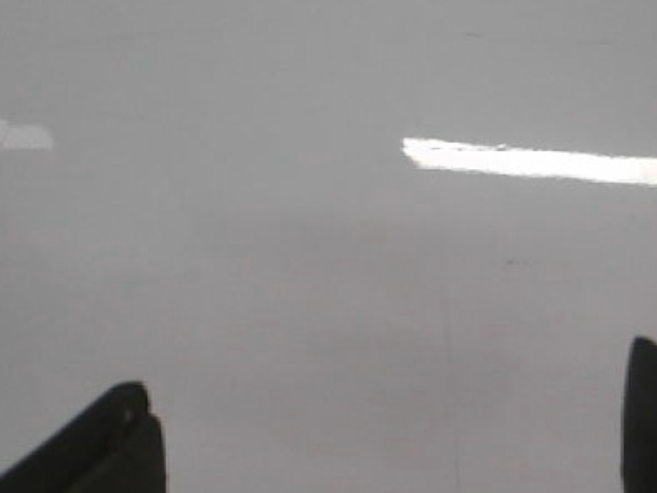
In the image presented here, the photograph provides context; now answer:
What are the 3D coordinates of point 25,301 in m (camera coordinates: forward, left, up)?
(0.399, 0.142, -0.025)

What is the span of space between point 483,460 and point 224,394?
12.2 centimetres

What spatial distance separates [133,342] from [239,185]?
0.293ft

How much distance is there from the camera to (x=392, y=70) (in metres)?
0.36

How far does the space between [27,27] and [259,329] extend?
7.04 inches

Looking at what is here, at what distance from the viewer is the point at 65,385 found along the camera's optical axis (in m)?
0.40

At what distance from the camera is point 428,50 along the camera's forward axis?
361 millimetres

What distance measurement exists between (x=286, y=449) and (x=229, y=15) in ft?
0.66

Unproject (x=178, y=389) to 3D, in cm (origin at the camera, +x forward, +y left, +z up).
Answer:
(39.0, 6.9, -6.6)

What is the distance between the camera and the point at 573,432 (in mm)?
360

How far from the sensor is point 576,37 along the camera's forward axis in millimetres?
349

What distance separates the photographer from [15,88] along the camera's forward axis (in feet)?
1.29

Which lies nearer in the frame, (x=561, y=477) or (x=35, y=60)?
(x=561, y=477)

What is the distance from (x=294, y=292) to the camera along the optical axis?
377 millimetres

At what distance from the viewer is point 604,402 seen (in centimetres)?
35.6

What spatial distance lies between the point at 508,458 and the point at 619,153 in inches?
5.66

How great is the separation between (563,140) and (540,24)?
52 mm

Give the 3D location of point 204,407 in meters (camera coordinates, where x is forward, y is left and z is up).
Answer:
(0.388, 0.057, -0.074)

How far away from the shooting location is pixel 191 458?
0.39m

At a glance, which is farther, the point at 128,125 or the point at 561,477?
the point at 128,125

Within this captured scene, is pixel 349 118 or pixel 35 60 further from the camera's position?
pixel 35 60
